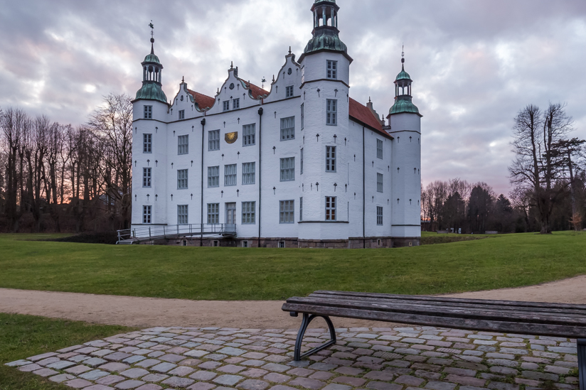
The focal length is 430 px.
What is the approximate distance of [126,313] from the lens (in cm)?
891

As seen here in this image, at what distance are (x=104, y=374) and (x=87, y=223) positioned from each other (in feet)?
176

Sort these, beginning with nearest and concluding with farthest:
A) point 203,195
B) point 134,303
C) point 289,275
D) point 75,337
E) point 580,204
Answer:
point 75,337
point 134,303
point 289,275
point 203,195
point 580,204

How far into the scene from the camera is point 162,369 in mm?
5116

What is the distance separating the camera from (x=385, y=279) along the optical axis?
11653mm

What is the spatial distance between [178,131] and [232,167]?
21.9ft

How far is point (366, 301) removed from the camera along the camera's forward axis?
5.12 metres

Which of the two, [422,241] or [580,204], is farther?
[580,204]

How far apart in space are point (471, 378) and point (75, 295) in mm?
10323

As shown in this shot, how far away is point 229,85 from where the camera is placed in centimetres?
3367

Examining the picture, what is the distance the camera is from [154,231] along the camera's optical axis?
114ft

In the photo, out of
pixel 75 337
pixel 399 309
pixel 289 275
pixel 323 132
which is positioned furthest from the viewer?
pixel 323 132

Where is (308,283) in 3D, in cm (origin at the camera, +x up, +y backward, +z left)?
(-232, -1157, -43)

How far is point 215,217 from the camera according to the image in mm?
33904

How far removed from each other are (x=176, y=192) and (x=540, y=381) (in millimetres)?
34393

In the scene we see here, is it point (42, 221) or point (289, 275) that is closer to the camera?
point (289, 275)

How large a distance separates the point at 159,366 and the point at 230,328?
2.01 meters

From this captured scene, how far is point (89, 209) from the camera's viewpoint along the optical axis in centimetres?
5270

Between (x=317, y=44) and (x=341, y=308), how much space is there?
25.7 m

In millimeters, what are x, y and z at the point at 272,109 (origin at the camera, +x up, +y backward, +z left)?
(6209, -31206, 1407)

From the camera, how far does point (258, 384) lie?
4477 millimetres

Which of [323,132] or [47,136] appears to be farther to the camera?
[47,136]

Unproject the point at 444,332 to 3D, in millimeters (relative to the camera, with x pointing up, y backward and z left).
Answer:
(-2015, -6366, -2250)
